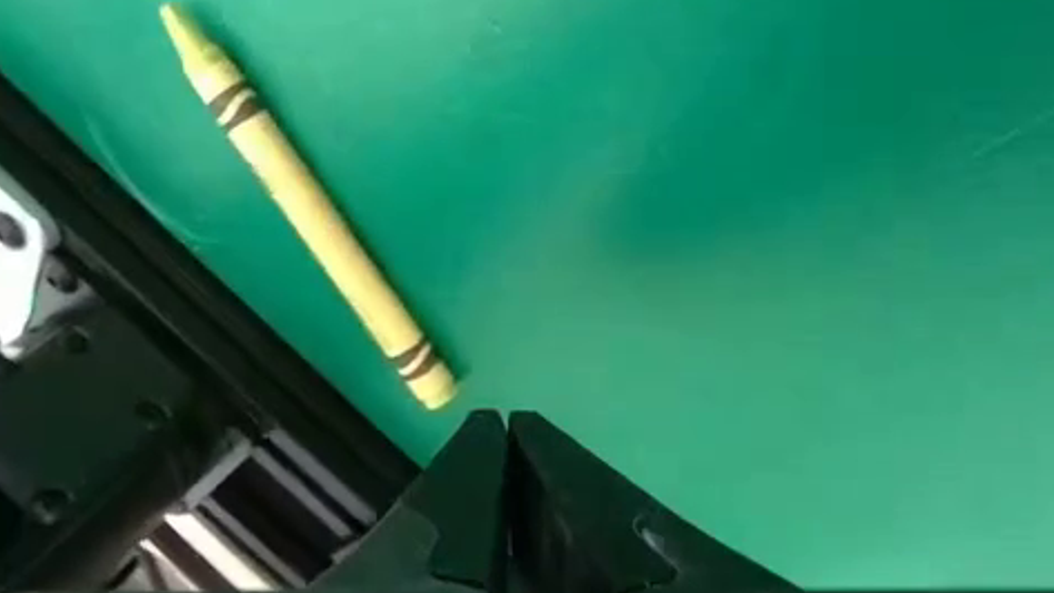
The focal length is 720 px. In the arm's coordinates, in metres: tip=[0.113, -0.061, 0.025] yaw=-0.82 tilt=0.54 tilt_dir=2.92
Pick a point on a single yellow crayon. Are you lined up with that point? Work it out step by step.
Single yellow crayon: at (306, 203)
Where the gripper would land: (596, 283)
Offset right in the picture ≈ -0.062 m
Offset up in the picture ≈ 0.008 m
Picture right, in the arm's axes = (cos(yaw), sin(yaw)) = (cos(-0.82), sin(-0.82)) = (0.682, -0.731)
Picture up, in the arm's axes = (-sin(yaw), cos(yaw)) = (0.731, 0.682)
Move = offset right × picture right + offset up × picture up = -0.062 × (0.682, -0.731) + 0.008 × (0.731, 0.682) = (-0.036, 0.051) m
Goal = tip + move = (0.113, -0.061) + (-0.036, 0.051) = (0.077, -0.010) m
Length of the move = √((-0.036)² + 0.051²) = 0.062 m
Lined up (within 0.02 m)? 0.062 ≥ 0.02, so no
